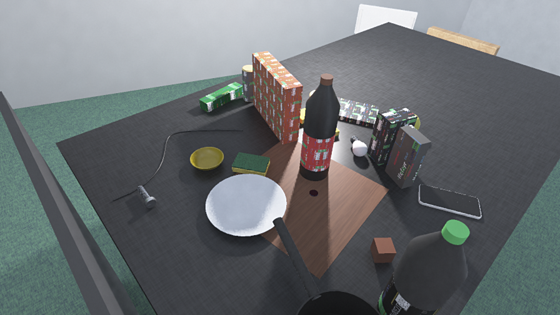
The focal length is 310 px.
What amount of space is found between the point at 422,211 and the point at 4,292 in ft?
6.259

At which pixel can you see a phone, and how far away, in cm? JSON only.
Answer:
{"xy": [449, 201], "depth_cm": 86.4}

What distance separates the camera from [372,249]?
74.1 centimetres

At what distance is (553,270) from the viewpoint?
1.691 m

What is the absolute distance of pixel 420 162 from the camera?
2.792 feet

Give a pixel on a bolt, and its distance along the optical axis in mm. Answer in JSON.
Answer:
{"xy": [148, 200], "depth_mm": 806}

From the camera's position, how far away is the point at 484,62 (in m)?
1.579

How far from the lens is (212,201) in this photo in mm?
827

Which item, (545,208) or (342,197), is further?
(545,208)

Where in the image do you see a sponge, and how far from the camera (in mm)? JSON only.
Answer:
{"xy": [250, 164], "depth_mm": 928}

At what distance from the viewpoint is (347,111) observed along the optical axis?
3.843 feet

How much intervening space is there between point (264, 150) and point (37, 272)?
145.0 centimetres

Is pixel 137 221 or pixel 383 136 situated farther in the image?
pixel 383 136

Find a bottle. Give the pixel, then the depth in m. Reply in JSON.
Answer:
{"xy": [319, 130], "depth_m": 0.796}

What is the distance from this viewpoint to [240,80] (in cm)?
135.8

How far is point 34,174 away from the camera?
0.627m

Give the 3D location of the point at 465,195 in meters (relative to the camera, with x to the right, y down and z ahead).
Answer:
(0.521, 0.108, 0.882)

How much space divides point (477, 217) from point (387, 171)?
10.14 inches

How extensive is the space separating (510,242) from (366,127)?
54.29 inches

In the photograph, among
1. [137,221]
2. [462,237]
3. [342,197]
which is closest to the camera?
[462,237]

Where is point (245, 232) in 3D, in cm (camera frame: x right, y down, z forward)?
(-8.4, 18.2, 75.6)
